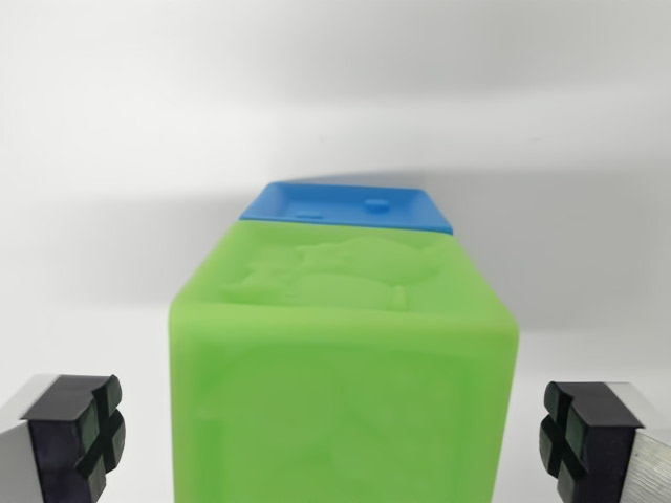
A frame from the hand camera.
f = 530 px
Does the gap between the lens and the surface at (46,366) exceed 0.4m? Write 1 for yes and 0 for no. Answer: 0
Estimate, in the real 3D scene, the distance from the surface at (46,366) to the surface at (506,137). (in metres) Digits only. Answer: 0.185
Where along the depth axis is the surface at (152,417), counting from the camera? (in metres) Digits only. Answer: 0.207
